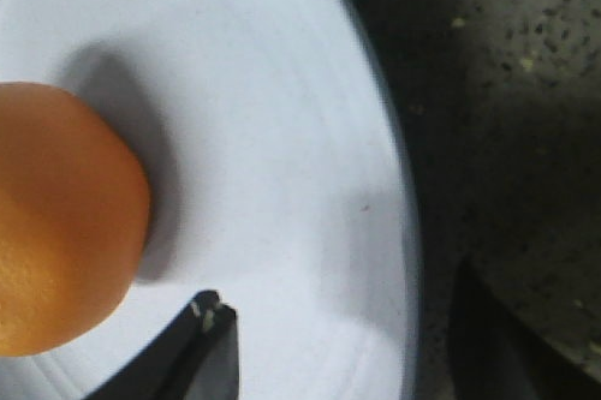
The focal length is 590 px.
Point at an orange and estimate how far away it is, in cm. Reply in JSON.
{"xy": [48, 190], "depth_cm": 14.7}
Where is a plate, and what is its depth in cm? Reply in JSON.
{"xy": [192, 15], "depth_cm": 16.1}
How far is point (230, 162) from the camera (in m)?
0.167
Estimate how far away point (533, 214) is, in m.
0.128
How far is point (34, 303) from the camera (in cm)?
15.2
